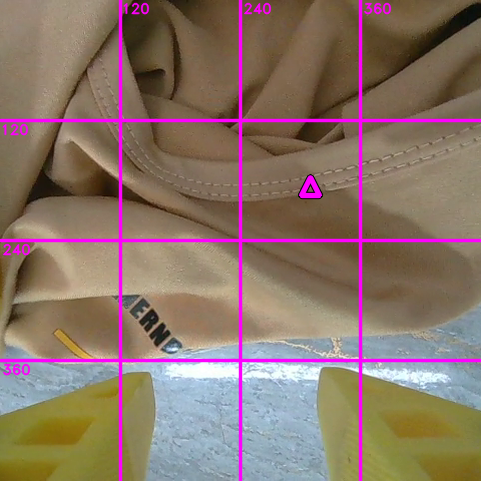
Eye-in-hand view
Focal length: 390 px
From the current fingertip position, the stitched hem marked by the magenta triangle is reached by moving 2cm to the right, 4cm up and 4cm forward.
